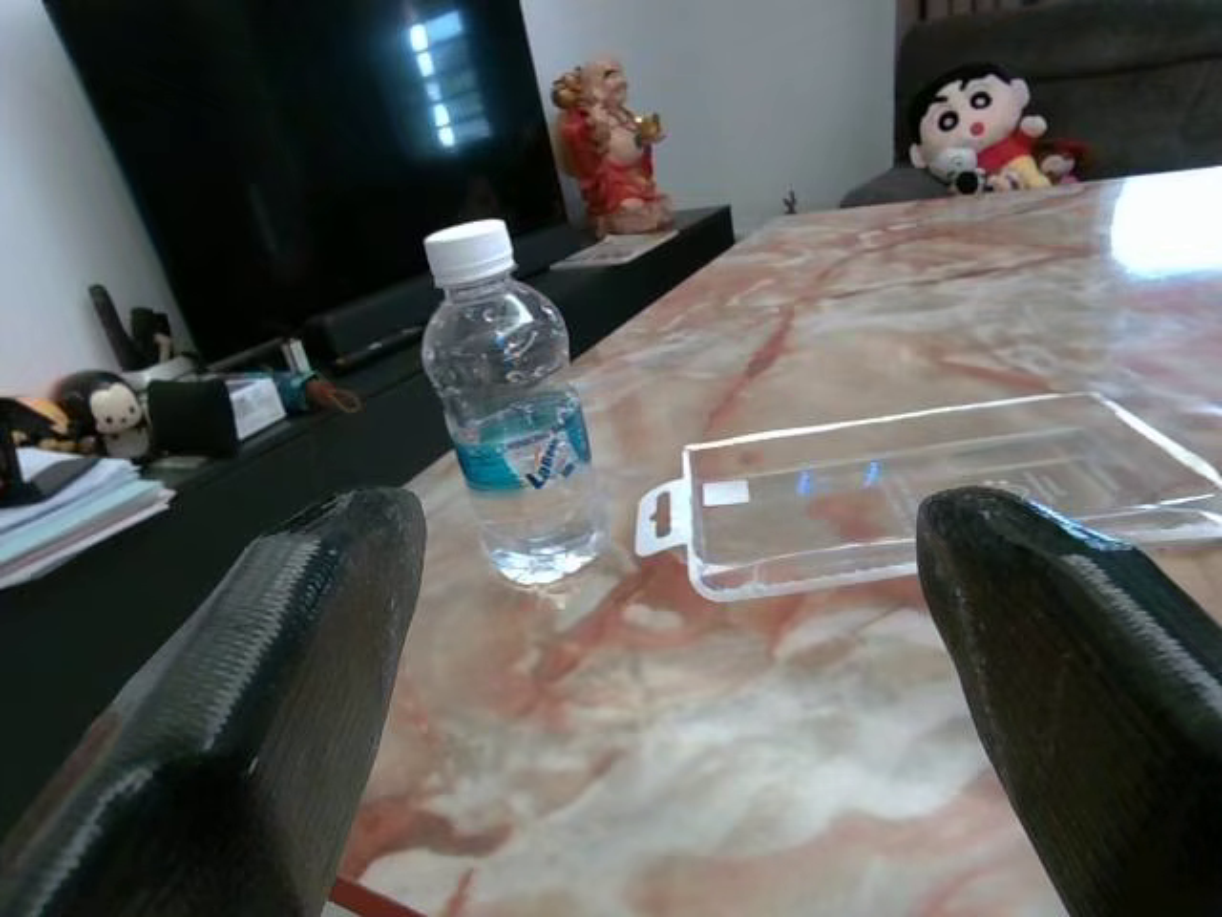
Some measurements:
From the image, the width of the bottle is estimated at 4.6 centimeters.
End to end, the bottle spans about 13.1 centimeters.
